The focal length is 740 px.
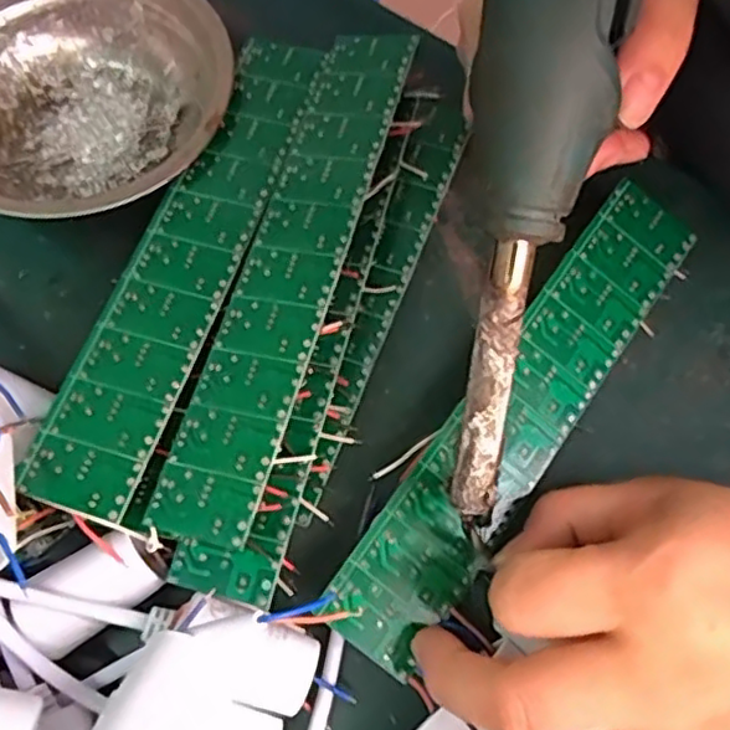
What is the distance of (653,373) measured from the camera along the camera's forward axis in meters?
0.290

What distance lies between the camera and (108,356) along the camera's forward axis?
0.825 ft

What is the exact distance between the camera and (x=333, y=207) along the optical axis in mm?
264

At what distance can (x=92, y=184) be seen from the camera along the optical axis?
31.6 cm

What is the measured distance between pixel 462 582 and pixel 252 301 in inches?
4.70

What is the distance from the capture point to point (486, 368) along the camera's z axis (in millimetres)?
220

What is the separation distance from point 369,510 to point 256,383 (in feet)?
0.211

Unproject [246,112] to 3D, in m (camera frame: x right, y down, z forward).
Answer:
(-0.048, -0.101, 0.298)

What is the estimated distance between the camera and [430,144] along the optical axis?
0.311 m

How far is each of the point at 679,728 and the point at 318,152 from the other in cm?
21.7

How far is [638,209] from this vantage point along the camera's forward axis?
295 millimetres

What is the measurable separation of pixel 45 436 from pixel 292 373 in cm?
8.2

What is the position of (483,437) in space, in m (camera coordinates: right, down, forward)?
(0.036, 0.022, 0.223)

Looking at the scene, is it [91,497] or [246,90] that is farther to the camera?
[246,90]

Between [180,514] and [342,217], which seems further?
[342,217]

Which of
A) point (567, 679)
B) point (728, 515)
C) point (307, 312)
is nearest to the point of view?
point (567, 679)

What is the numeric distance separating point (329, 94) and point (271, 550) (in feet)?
0.569

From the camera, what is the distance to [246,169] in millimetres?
285

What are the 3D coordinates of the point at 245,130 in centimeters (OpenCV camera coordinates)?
(-4.7, -9.3, 29.4)

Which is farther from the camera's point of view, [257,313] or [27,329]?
[27,329]

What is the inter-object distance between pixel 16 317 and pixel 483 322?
7.55 inches

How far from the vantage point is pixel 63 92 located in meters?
0.334

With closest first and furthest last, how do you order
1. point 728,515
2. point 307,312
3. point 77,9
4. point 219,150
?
point 728,515
point 307,312
point 219,150
point 77,9
